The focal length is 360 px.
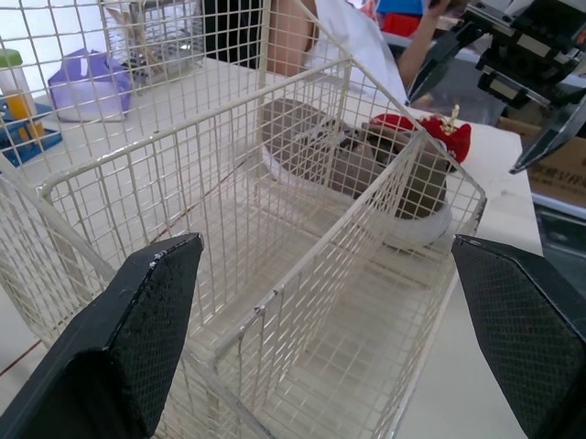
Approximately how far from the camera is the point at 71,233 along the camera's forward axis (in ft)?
0.383

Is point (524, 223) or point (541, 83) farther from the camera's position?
point (524, 223)

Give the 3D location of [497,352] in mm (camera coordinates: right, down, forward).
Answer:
(44, 28, 77)

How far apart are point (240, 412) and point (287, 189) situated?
12.41 inches

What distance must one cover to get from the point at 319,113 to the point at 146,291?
299 millimetres

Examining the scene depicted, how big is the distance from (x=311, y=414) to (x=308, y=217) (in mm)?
205

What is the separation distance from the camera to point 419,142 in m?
0.252

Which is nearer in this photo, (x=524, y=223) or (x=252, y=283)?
(x=252, y=283)

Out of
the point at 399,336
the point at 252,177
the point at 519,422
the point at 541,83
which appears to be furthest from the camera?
the point at 252,177

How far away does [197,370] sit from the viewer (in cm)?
11.1

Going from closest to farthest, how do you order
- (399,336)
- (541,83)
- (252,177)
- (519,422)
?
(519,422) → (541,83) → (399,336) → (252,177)

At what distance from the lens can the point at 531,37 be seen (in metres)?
0.210

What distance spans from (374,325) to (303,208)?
15.8 centimetres

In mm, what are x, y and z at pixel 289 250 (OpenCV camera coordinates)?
(-4, 29, 359)

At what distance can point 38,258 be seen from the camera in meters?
0.146

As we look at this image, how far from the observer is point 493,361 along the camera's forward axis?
0.079 metres

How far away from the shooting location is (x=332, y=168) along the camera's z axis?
1.211 ft

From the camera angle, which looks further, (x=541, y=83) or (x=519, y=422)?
(x=541, y=83)

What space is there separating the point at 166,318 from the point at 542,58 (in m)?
0.251

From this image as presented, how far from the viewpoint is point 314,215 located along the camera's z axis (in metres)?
0.400

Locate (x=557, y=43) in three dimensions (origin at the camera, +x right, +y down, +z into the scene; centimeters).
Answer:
(15.1, -10.2, 20.5)

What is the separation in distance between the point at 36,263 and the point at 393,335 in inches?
9.96

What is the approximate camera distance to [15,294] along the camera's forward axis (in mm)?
218
